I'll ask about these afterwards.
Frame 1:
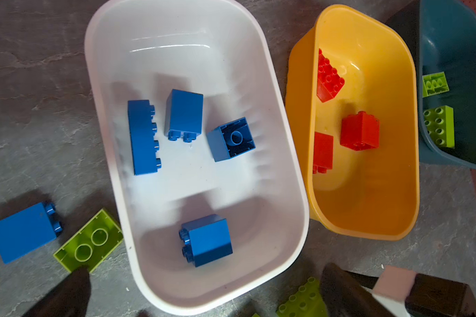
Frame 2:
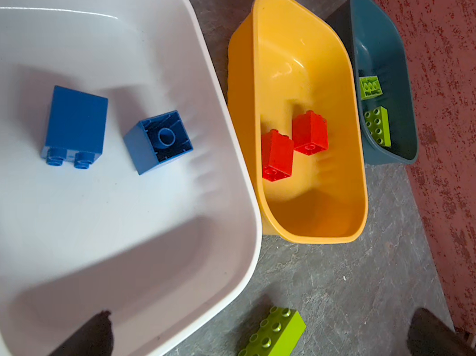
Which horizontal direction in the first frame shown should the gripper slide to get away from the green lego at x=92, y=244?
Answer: right
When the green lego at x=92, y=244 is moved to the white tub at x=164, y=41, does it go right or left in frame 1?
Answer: right
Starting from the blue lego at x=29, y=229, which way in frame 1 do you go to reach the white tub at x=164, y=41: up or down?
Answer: up
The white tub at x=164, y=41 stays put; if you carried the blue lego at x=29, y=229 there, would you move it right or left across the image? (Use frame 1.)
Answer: right
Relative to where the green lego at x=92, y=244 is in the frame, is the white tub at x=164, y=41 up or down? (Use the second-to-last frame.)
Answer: up
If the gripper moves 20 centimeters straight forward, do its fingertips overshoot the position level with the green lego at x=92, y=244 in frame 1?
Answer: Yep
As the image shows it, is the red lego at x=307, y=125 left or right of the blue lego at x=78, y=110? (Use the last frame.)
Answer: right
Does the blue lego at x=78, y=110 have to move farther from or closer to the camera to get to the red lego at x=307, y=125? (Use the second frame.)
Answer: farther
